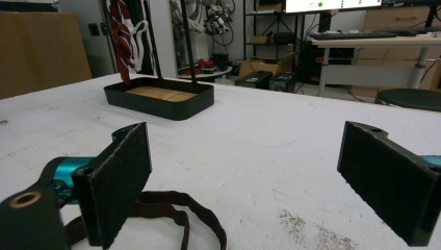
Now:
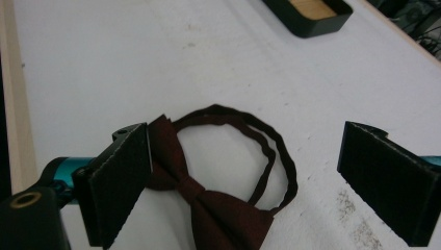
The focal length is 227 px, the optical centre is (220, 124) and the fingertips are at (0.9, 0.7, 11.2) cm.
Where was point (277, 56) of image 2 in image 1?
[166, 139]
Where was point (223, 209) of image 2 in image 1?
out of view
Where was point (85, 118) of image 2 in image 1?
out of view
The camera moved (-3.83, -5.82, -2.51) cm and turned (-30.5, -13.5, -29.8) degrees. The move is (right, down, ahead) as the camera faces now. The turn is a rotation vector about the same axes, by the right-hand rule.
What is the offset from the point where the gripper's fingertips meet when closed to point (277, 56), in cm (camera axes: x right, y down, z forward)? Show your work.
In image 1: (166, 139)
Lens distortion: small
With the camera's turn undone = (166, 139) rotated by (30.5, 13.5, 29.8) degrees = (249, -3)
Parallax in y = -3 - 56 = -59 px
Pixels from centre = -3 - 124 = -127 px
Depth = (focal length * move down - pixels from centre * move ahead) / parallax = (227 * (-5.82) - (-127) * (-2.51)) / (-59) = (-1321.14 - 318.77) / (-59) = -1639.91 / (-59) = 27.8 cm
Right of the camera = (x - centre x) * depth / focal length = (277 - 220) * 27.8 / 227 = 7.0 cm
Down from the camera = (y - centre y) * depth / focal length = (56 - 124) * 27.8 / 227 = -8.3 cm
Offset = (right, down, depth) - fingertips = (7.0, -8.3, 27.8) - (0.9, 0.7, 11.2) = (6.1, -9.0, 16.6) cm
Is that point where the fingertips would close? no
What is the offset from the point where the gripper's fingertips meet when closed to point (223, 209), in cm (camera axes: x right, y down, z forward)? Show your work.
In image 1: out of view, so can't triangulate
Depth by eye ~ 15.5 cm
Right of the camera = (x - centre x) * depth / focal length = (223 - 220) * 15.5 / 227 = 0.2 cm
Down from the camera = (y - centre y) * depth / focal length = (209 - 124) * 15.5 / 227 = 5.8 cm
Offset = (right, down, depth) - fingertips = (0.2, 5.8, 15.5) - (0.9, 0.7, 11.2) = (-0.7, 5.1, 4.3) cm
Is that point where the fingertips would close? no
